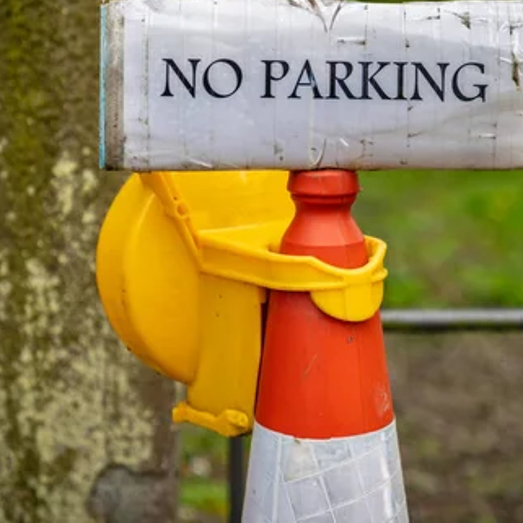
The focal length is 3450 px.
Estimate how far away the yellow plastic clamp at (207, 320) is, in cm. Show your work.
Edges: (95, 274), (387, 274)
True size ≈ 23.2 cm
Apparent size = 387 - 95 = 292 px
Distance = focal length * true size / apparent size = 3450 * 23.2 / 292 = 274.1 cm
